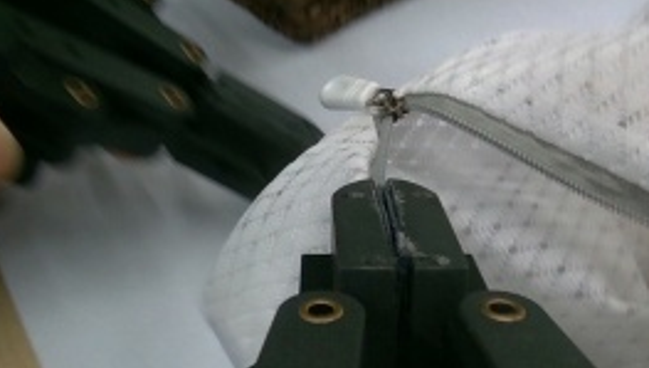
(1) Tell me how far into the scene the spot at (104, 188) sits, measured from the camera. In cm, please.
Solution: 18.9 cm
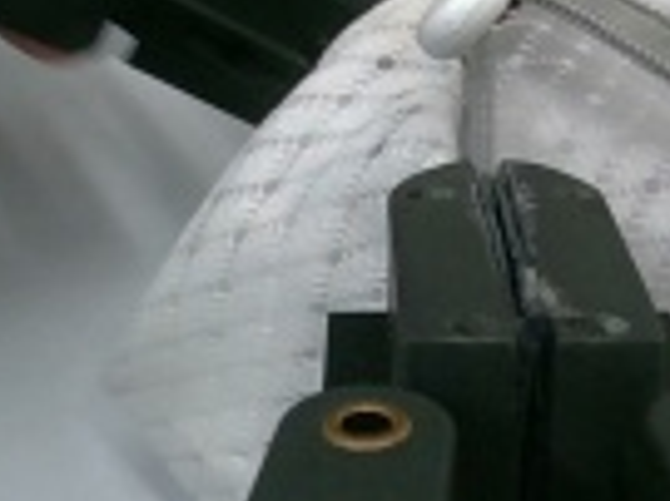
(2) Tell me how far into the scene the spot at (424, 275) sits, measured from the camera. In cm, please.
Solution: 8.4 cm
